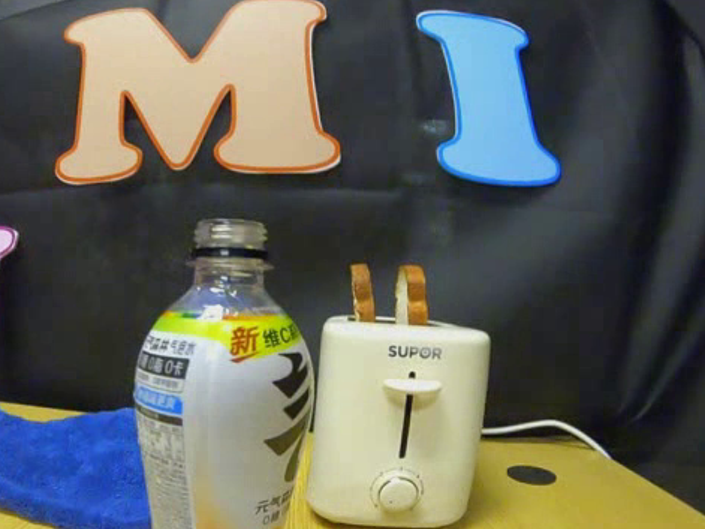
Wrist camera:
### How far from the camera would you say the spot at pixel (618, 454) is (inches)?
22.6

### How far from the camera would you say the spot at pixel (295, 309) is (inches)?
23.6

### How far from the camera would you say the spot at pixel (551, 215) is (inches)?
23.8

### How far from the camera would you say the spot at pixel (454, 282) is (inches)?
23.6

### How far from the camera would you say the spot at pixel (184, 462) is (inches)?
5.2

